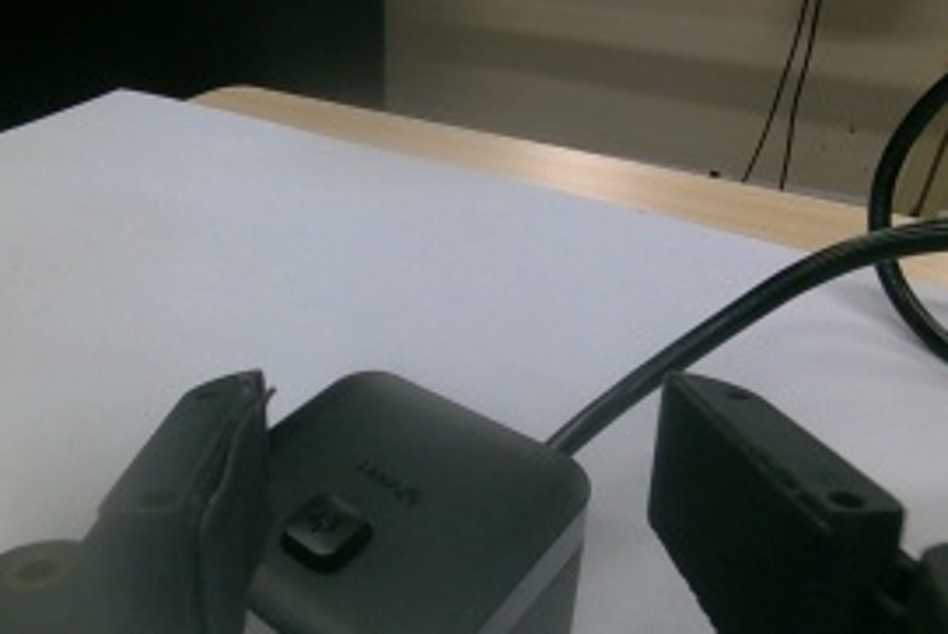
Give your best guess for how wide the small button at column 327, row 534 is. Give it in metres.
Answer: 0.012 metres
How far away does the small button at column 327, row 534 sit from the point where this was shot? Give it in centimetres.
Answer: 12.5 centimetres
